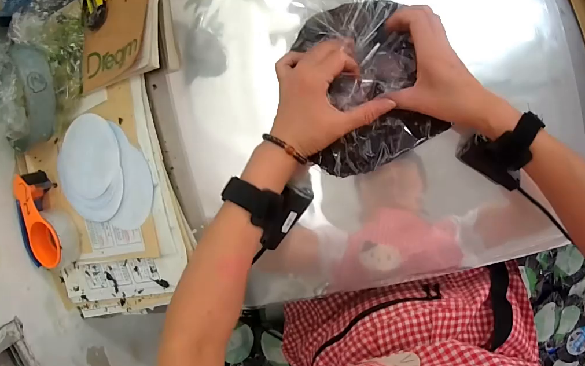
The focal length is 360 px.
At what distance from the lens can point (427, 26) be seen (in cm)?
29.3

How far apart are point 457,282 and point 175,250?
371mm

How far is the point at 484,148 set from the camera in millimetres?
315

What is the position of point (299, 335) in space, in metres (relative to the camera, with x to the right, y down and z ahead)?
(0.006, 0.230, 0.505)

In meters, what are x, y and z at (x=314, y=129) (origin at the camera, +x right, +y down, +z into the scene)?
(0.020, -0.051, 0.335)

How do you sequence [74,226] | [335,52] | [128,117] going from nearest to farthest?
1. [335,52]
2. [128,117]
3. [74,226]

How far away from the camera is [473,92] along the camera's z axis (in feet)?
0.946

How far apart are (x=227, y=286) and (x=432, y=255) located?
0.318 m

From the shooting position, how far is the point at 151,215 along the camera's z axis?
1.472ft

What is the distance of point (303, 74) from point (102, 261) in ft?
1.371

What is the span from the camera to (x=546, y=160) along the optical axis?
0.255 m

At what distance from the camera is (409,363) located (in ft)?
0.912

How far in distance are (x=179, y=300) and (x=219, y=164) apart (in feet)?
0.636

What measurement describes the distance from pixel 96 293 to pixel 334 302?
394 millimetres

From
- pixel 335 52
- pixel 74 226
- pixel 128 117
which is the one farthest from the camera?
pixel 74 226

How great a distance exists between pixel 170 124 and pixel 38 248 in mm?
326

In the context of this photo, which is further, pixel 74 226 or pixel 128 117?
pixel 74 226

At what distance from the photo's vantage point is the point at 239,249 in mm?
315

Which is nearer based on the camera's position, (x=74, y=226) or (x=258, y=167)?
(x=258, y=167)

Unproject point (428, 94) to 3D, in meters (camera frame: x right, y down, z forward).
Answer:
(0.124, -0.083, 0.307)

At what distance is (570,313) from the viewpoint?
2.946 feet

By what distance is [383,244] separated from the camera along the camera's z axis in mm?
526
